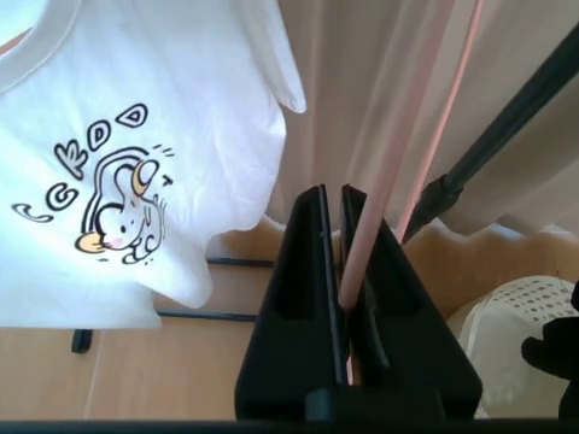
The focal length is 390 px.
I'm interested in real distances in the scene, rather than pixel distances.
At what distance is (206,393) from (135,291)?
567mm

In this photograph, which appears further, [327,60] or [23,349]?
[23,349]

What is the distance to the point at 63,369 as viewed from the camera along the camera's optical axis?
113.5 centimetres

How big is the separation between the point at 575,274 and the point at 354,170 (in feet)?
2.988

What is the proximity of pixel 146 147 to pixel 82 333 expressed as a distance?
0.886m

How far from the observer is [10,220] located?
1.229 ft

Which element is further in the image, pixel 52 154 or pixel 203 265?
pixel 203 265

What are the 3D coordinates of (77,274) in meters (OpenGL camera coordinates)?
(-0.267, -0.073, -0.511)

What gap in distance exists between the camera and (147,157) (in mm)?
500

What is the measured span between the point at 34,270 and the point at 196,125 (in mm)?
244

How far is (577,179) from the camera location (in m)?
0.839

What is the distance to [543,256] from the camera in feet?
4.172

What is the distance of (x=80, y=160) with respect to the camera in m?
0.390

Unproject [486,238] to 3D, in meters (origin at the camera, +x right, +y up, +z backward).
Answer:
(0.657, -0.070, -1.287)

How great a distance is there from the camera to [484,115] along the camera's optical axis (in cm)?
65.8

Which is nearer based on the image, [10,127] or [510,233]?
[10,127]

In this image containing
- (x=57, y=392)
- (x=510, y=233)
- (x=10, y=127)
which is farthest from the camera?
(x=510, y=233)

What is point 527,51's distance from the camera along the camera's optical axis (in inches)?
20.44

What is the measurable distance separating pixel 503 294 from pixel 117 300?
3.326ft

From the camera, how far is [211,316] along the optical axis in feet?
3.867

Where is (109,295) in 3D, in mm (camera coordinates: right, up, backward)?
(-275, -121, -615)

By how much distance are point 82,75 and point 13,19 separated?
68 millimetres

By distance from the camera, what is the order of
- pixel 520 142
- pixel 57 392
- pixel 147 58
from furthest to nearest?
pixel 57 392 > pixel 520 142 > pixel 147 58
